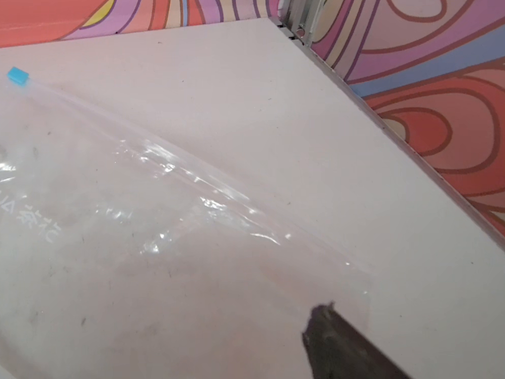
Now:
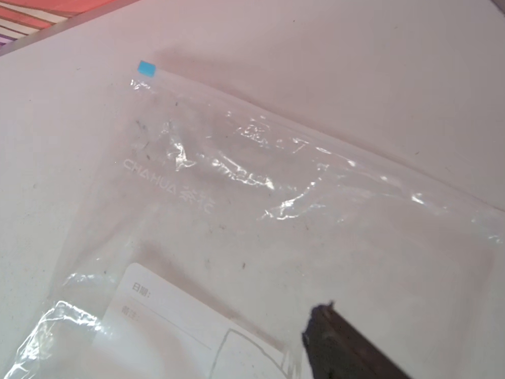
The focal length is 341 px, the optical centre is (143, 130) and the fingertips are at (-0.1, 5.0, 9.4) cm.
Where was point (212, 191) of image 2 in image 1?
[62, 217]
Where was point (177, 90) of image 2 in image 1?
[50, 101]
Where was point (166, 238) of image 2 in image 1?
out of view
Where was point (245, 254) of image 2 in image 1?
[89, 306]
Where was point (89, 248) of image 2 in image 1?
out of view
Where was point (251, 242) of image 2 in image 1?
[100, 289]
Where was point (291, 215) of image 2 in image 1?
[154, 256]
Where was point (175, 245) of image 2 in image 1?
out of view
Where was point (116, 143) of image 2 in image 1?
out of view
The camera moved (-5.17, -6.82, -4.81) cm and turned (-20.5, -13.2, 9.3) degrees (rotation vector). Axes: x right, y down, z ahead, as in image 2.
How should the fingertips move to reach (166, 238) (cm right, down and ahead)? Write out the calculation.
In image 1: out of view, so can't triangulate
Estimated depth ≈ 27.1 cm
Right of the camera ≈ 1.8 cm
Down from the camera ≈ 8.0 cm
From the fingertips = (right, down, depth) − fingertips = (1.8, 8.0, 27.1) − (-0.1, 5.0, 9.4) = (1.9, 3.0, 17.7) cm
Would closing now pinch that exact spot? no
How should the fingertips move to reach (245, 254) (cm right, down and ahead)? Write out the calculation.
In image 1: (89, 306)
Lens distortion: small
With the camera's turn undone = (89, 306) rotated by (20.5, 13.2, -9.3) degrees = (187, 170)
Parallax in y = 170 − 254 = -84 px
Pixels from centre = 170 − 130 = 40 px
Depth = (focal length × move down − pixels from centre × move ahead) ÷ parallax = (341 × (-6.82) − 40 × (-4.81)) ÷ (-84) = (-2325.62 − (-192.4)) ÷ (-84) = -2133.22 ÷ (-84) = 25.4 cm
Right of the camera ≈ 7.7 cm
Down from the camera ≈ 8.7 cm
From the fingertips = (right, down, depth) − fingertips = (7.7, 8.7, 25.4) − (-0.1, 5.0, 9.4) = (7.8, 3.7, 16.0) cm
Would closing now pinch that exact spot? no
